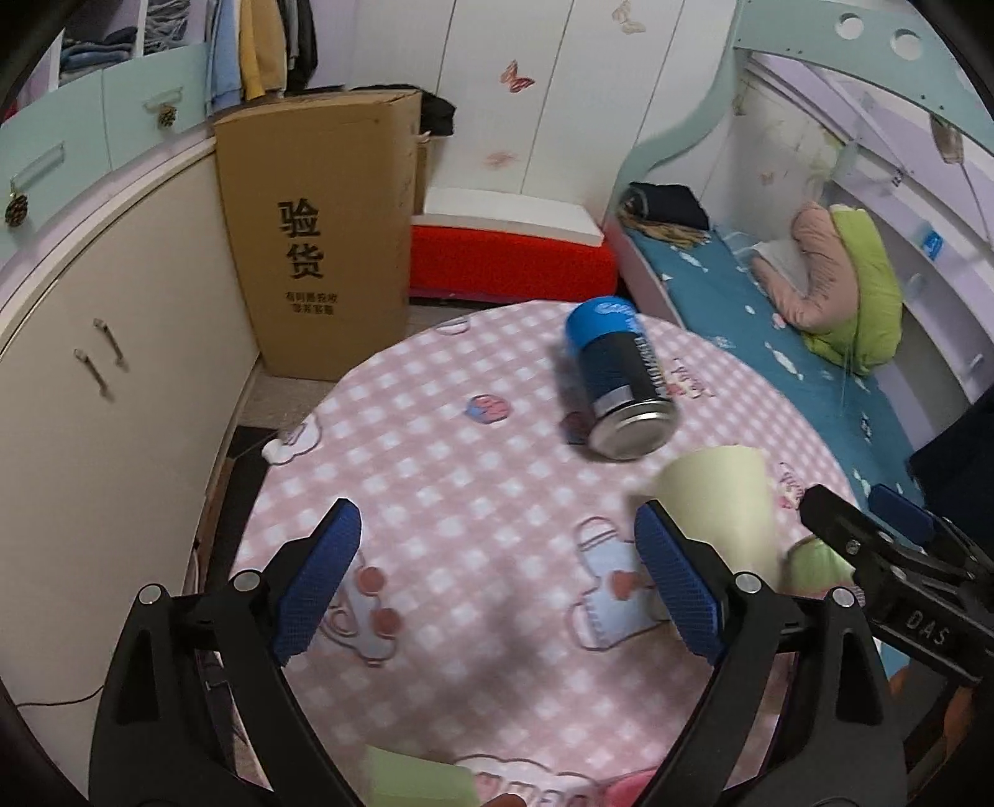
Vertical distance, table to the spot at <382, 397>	0.0 in
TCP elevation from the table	3.7 in
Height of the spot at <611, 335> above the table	2.4 in
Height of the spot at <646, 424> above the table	1.9 in
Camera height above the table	8.5 in
